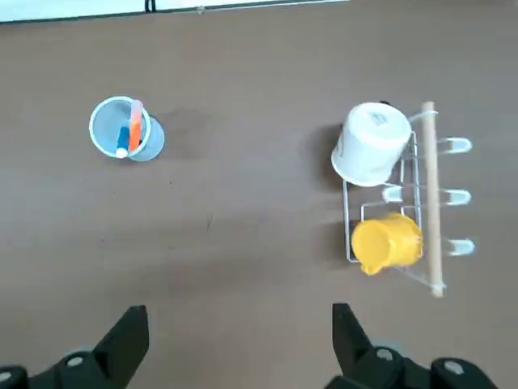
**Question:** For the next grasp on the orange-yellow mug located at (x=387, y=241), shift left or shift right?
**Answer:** I'd say right.

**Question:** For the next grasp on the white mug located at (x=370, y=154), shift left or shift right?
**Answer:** I'd say right.

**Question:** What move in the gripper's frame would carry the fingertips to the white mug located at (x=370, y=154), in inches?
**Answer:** Shift 6.1 inches right, 3.1 inches up and 10.8 inches forward.

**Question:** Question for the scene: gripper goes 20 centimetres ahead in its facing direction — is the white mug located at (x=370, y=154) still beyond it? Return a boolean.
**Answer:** true

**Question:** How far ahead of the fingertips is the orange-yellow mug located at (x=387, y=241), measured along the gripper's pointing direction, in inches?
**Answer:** Approximately 9.9 inches.

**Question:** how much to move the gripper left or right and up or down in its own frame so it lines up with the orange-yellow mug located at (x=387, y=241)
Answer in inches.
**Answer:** Go 6.9 inches right and 1.3 inches down.

